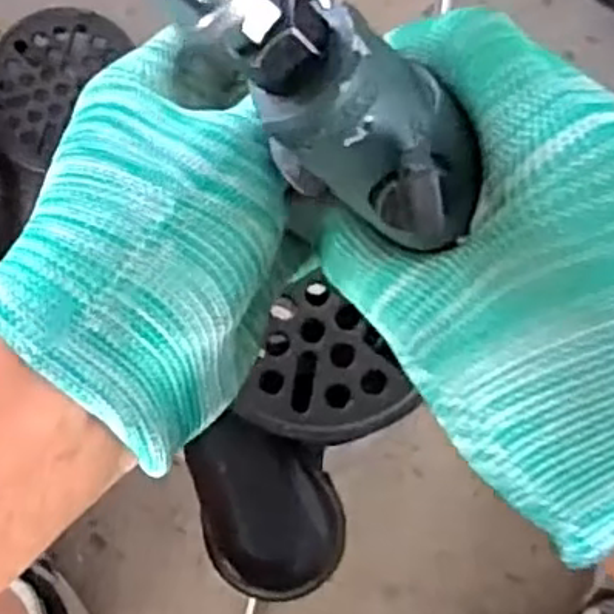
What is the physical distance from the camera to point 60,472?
0.704 feet

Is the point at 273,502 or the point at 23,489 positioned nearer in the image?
the point at 23,489

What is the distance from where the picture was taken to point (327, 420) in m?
0.424

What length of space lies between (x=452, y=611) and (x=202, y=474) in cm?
33.4

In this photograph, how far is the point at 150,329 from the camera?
0.698ft

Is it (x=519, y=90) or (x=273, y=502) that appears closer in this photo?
(x=519, y=90)

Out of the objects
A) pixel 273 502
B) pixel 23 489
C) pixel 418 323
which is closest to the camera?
pixel 23 489

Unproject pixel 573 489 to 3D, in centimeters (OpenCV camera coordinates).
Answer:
(6.0, 4.2, 22.1)

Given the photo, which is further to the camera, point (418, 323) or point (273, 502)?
point (273, 502)

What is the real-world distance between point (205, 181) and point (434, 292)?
0.066 metres

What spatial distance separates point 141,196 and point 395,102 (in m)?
0.064

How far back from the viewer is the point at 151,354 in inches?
8.48

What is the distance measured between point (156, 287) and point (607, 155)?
106 millimetres

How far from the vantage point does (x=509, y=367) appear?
0.728 feet

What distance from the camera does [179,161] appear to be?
22.2 centimetres

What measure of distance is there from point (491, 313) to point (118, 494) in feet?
1.762

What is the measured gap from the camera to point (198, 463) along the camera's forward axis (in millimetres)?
464

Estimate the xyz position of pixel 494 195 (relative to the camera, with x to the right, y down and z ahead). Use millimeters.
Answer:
(44, -27, 225)

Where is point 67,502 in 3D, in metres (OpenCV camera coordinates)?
(-0.061, 0.050, 0.222)

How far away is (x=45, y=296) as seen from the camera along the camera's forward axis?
0.207 meters

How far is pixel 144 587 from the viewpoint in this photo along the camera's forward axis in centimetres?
70.8

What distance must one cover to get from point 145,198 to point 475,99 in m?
0.083

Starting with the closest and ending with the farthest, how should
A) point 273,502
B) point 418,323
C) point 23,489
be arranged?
point 23,489 < point 418,323 < point 273,502
